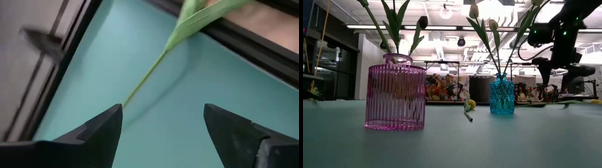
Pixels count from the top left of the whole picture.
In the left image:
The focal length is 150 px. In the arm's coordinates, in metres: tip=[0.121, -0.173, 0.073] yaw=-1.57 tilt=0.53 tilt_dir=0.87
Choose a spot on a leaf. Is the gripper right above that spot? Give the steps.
Leaf: pixel (145, 79)
Going straight down, the gripper lands at: (191, 96)
Error right in the picture: about -0.065 m
Error up in the picture: about 0.022 m
Picture right, in the arm's axes = (cos(yaw), sin(yaw)) = (cos(-1.57), sin(-1.57)) = (0.001, -1.000)
Picture up, in the arm's axes = (-sin(yaw), cos(yaw)) = (1.000, 0.001)
Move = error right * picture right + error up * picture up = -0.065 * (0.001, -1.000) + 0.022 * (1.000, 0.001) = (0.022, 0.065) m
New position = tip + move = (0.121, -0.173) + (0.022, 0.065) = (0.143, -0.108) m
Distance to move = sqrt(0.022^2 + 0.065^2) = 0.069 m
Lined up (within 0.02 m)? 0.069 >= 0.02, so no
